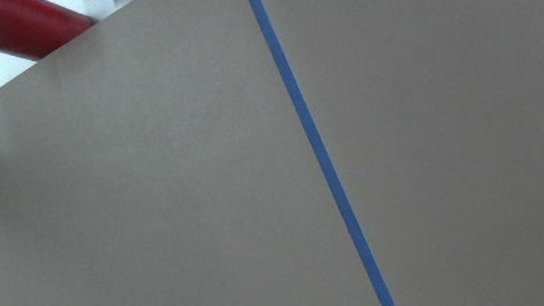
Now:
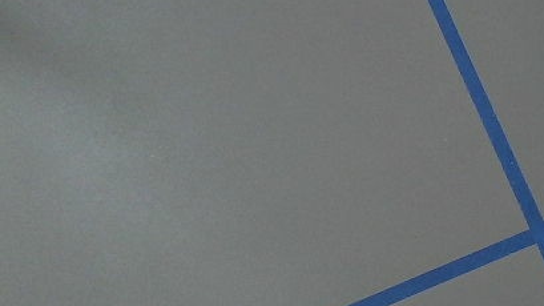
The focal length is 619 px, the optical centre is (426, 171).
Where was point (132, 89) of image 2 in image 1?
[103, 260]
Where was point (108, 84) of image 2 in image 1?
[85, 256]
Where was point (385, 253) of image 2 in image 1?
out of view
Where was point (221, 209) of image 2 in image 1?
out of view
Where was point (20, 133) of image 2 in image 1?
[24, 296]
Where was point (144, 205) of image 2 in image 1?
out of view
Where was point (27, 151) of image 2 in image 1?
out of view
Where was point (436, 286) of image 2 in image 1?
out of view
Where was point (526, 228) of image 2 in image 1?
out of view
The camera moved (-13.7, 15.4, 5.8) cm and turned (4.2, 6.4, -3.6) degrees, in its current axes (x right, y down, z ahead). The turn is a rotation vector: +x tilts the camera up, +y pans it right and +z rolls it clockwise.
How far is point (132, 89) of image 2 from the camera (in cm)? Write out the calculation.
In image 1: (103, 260)
Lens distortion: small
Corrected for the turn = (103, 260) rotated by (-4.2, -6.4, 3.6) degrees = (-3, 290)
Disparity in y = 290 - 89 = 201 px
Pixels from centre = 290 - 171 = 119 px
Depth = (focal length × move down - pixels from centre × move ahead) / disparity = (619 × 15.4 - 119 × 5.8) / 201 = (9532.6 - 690.2) / 201 = 8842.4 / 201 = 44.0 cm
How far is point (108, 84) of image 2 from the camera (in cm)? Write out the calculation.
In image 1: (85, 256)
Lens distortion: small
Corrected for the turn = (85, 256) rotated by (-4.2, -6.4, 3.6) degrees = (-23, 285)
Disparity in y = 285 - 84 = 201 px
Pixels from centre = 285 - 171 = 114 px
Depth = (focal length × move down - pixels from centre × move ahead) / disparity = (619 × 15.4 - 114 × 5.8) / 201 = (9532.6 - 661.2) / 201 = 8871.4 / 201 = 44.1 cm
